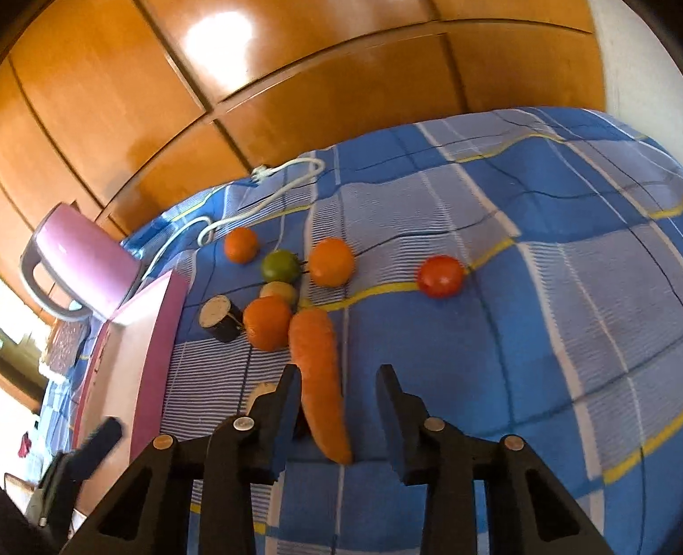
**At which pixel can you see the blue checked bedspread, and how far away, in cm?**
(x=566, y=300), 13 centimetres

